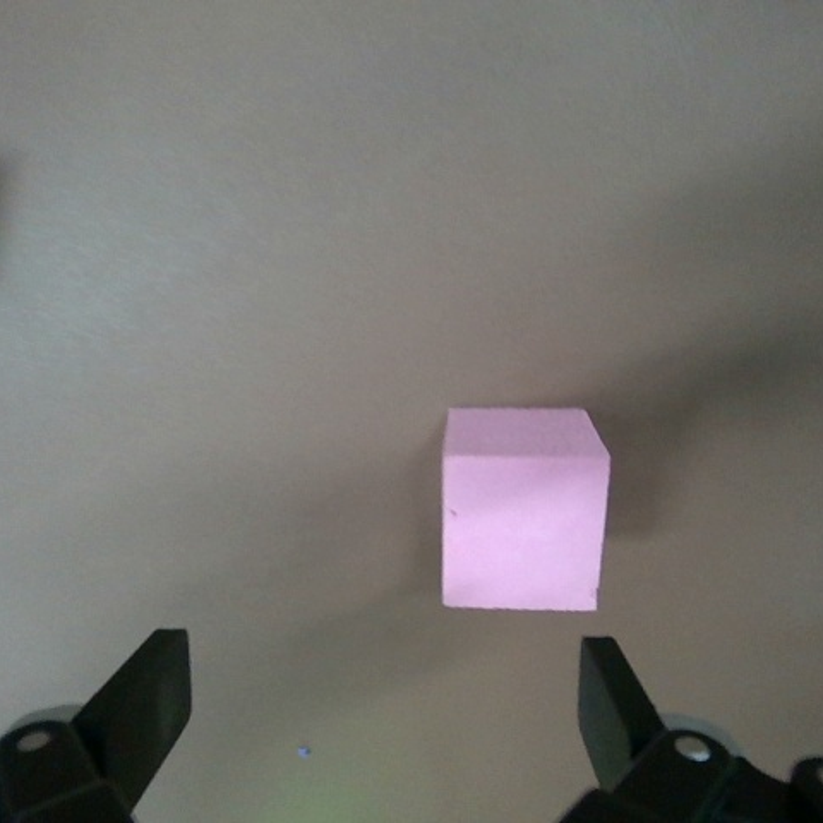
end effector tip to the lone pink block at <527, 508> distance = 9.5 cm
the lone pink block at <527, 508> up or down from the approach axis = up
